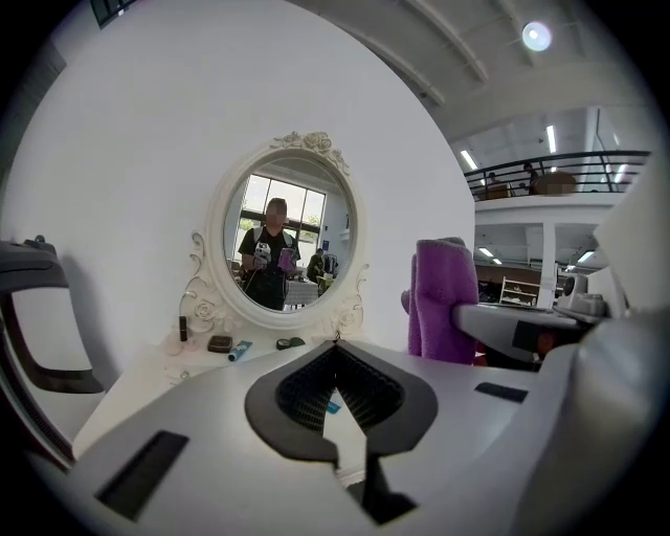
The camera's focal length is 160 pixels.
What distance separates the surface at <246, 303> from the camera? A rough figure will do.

Roughly 45 cm

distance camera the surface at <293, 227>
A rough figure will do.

Roughly 52 cm

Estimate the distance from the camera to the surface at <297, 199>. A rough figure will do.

Roughly 52 cm

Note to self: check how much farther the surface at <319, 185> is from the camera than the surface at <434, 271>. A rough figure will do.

Roughly 42 cm

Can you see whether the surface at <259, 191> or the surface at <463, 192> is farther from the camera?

The surface at <463, 192>

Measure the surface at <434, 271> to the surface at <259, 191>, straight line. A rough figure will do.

Roughly 52 cm

